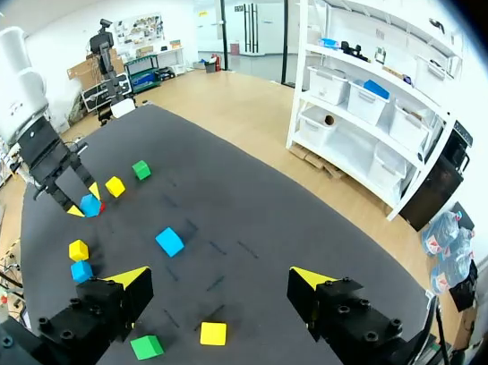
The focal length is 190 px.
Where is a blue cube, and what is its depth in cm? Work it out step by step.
Pixel: (170, 241)
Endpoints: (161, 231), (178, 252)
Span in pixels = √((178 - 161)² + (252 - 231)²) = 27 px
Real span ≈ 4.1 cm
Depth = focal length × real span / span in pixels = 190 × 4.1 / 27 = 28.9 cm
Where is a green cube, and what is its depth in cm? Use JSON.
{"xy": [146, 348], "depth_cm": 17.7}
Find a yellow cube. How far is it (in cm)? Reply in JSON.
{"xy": [214, 333], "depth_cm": 19.4}
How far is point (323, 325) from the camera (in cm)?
6.1
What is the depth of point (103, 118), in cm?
210.6
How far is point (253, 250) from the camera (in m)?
0.295
